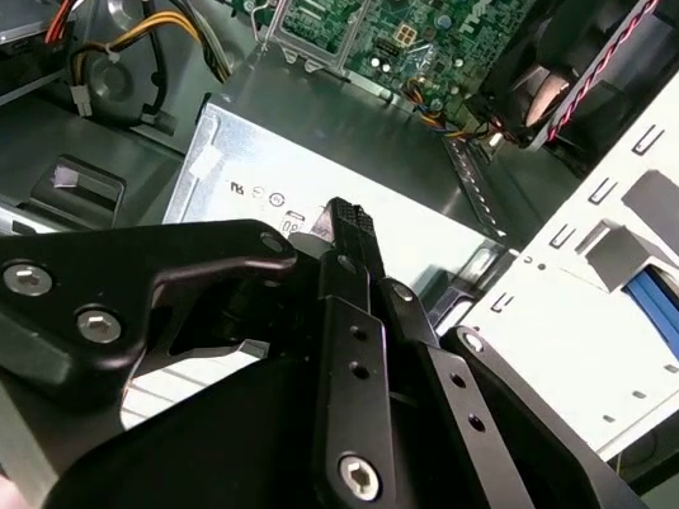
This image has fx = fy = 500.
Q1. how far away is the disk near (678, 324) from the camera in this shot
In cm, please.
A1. 32.3

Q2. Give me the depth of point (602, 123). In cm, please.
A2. 19.2

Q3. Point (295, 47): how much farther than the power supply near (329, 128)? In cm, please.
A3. 5.7

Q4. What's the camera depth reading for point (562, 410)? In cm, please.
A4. 50.6

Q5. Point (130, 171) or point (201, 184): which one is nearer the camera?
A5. point (201, 184)

